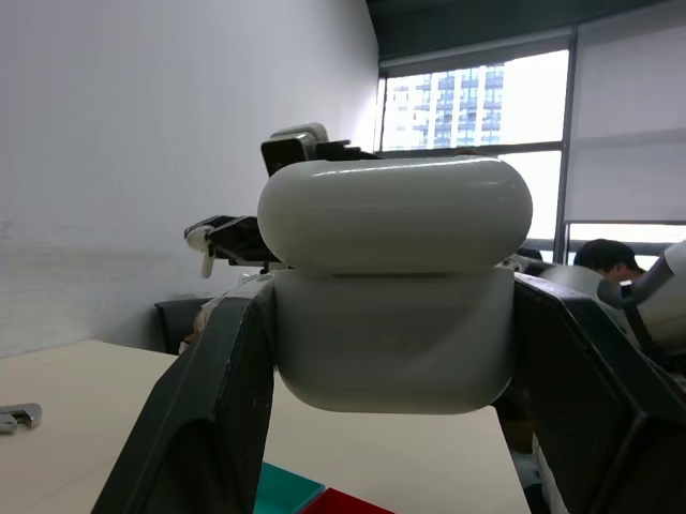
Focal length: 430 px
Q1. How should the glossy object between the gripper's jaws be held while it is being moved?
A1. Firmly but gently, by its sides.

Q2. Looking at this photo, what's the depth of the spot at (x=530, y=377)? Roughly is fine.
A2. Approx. 0.08 m.

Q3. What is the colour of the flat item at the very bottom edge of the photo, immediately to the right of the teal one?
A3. The item is red.

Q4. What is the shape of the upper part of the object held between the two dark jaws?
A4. The upper part is a wide, rounded form resembling a pill.

Q5. Would you say the spot at (x=545, y=347) or the spot at (x=88, y=307) is farther from the camera?
A5. The spot at (x=88, y=307).

